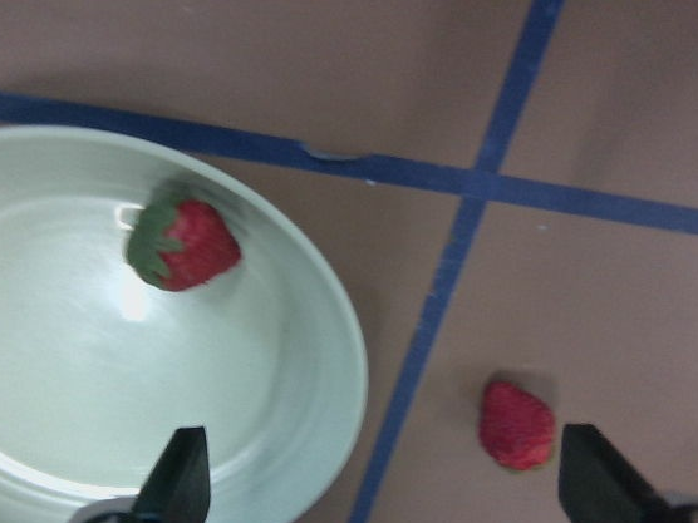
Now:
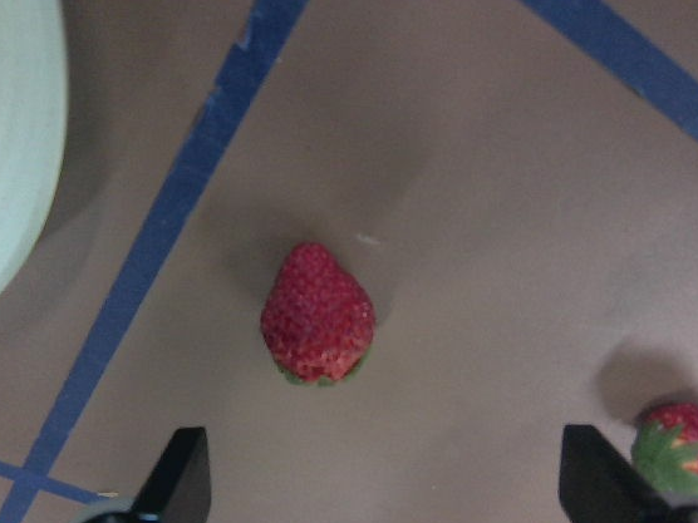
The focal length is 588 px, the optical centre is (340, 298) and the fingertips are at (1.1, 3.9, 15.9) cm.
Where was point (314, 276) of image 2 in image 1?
[510, 404]
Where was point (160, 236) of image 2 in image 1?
[400, 407]
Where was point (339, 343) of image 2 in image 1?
[539, 442]
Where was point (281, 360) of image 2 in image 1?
[503, 462]
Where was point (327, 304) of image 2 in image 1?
[524, 420]
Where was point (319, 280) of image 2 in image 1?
[514, 406]
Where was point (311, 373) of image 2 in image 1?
[527, 465]
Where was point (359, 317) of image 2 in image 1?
[546, 421]
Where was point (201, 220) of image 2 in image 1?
[423, 391]
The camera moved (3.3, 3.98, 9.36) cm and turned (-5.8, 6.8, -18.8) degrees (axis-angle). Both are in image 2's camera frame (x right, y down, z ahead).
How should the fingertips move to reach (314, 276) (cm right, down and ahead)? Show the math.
Same point in image 1: (510, 404)
Lens distortion: small
Without the rotation = (510, 404) rotated by (5.8, -6.8, 18.8) degrees = (404, 379)
Disparity in y = 379 − 276 = 103 px
Pixels from centre = 379 − 298 = 81 px
Depth = (focal length × move down − pixels from centre × move ahead) / disparity = (588 × 3.98 − 81 × 9.36) / 103 = (2340.24 − 758.16) / 103 = 1582.08 / 103 = 15.4 cm
Right of the camera = (x − centre x) × depth / focal length = (314 − 340) × 15.4 / 588 = -0.7 cm
Down from the camera = (y − centre y) × depth / focal length = (276 − 298) × 15.4 / 588 = -0.6 cm
Offset = (right, down, depth) − fingertips = (-0.7, -0.6, 15.4) − (1.1, 3.9, 15.9) = (-1.8, -4.5, -0.5) cm
If I closed now, would that point be between the fingertips? no
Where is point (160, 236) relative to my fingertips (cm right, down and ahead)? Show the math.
Same point in image 1: (400, 407)
Lens distortion: small
Without the rotation = (400, 407) rotated by (5.8, -6.8, 18.8) degrees = (303, 349)
Disparity in x = 303 − 160 = 143 px
Pixels from centre = 303 − 340 = -37 px
Depth = (focal length × move right − pixels from centre × move ahead) / disparity = (588 × 3.3 − (-37) × 9.36) / 143 = (1940.4 − (-346.32)) / 143 = 2286.72 / 143 = 16.0 cm
Right of the camera = (x − centre x) × depth / focal length = (160 − 340) × 16.0 / 588 = -4.9 cm
Down from the camera = (y − centre y) × depth / focal length = (236 − 298) × 16.0 / 588 = -1.7 cm
Offset = (right, down, depth) − fingertips = (-4.9, -1.7, 16.0) − (1.1, 3.9, 15.9) = (-6.0, -5.6, 0.1) cm
If I closed now, would that point be between the fingertips? no
